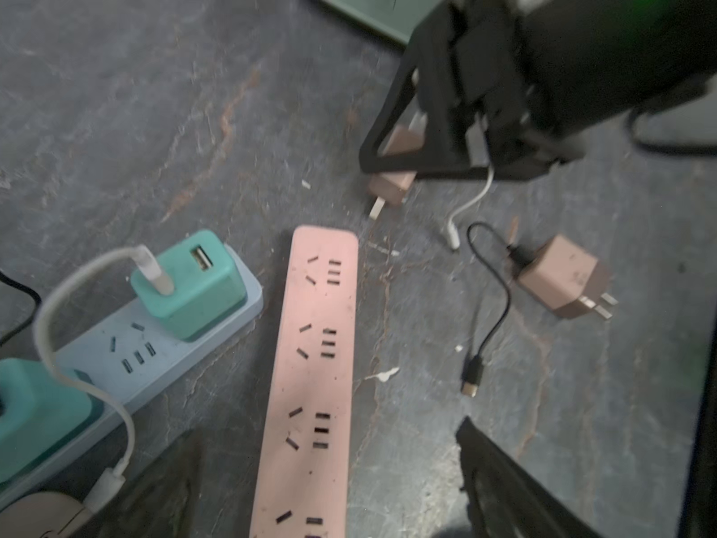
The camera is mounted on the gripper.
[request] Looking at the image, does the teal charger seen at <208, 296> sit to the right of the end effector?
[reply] no
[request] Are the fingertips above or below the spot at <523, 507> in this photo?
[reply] The fingertips appear above the spot at <523, 507> in the photo.
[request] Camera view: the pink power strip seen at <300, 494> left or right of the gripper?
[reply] My answer: left.
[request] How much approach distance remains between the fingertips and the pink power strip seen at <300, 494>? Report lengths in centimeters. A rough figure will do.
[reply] 2 centimeters or so.
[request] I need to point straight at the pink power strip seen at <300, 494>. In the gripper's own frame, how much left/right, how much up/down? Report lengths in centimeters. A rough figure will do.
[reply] It's 1 centimeter left and 7 centimeters down in the gripper's frame.
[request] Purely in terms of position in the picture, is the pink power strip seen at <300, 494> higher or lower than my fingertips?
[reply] In the picture, the pink power strip seen at <300, 494> appears lower than the fingertips.
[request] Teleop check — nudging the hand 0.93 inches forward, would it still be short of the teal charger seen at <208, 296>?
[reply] yes
